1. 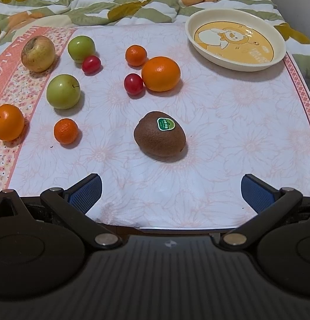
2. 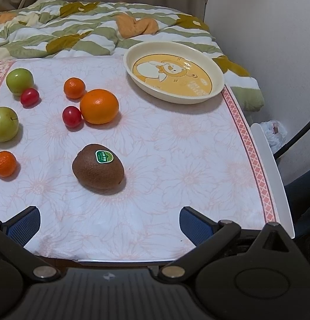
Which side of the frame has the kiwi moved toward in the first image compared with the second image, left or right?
right
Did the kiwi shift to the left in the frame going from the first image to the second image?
yes
